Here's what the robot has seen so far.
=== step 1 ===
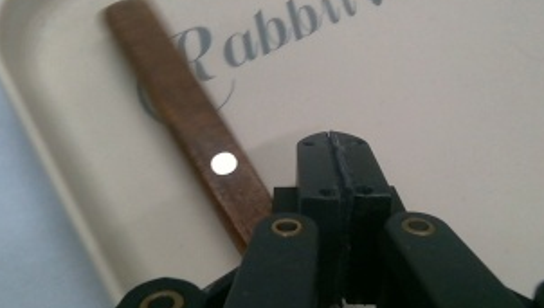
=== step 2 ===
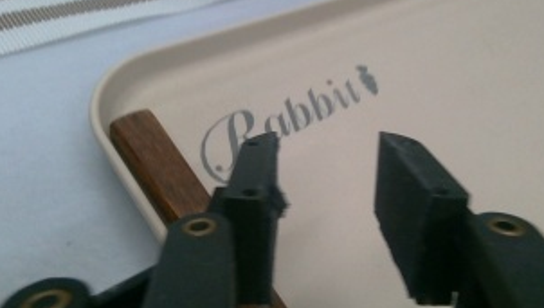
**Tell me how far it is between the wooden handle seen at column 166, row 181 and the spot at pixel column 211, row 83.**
6.0 cm

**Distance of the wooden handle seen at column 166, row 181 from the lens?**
12.6 cm

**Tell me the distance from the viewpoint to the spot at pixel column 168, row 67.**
16.5 cm

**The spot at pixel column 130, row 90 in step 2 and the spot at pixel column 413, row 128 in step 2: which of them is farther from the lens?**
the spot at pixel column 413, row 128 in step 2

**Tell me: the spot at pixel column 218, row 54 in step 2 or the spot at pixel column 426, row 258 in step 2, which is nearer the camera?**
the spot at pixel column 426, row 258 in step 2

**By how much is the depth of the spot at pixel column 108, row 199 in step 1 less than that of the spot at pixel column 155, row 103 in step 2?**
5.4 cm

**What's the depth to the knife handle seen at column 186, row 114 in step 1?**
11.3 cm

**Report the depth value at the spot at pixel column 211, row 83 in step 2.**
17.1 cm

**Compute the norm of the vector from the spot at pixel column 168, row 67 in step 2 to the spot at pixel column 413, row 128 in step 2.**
11.3 cm

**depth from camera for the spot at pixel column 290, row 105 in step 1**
12.4 cm

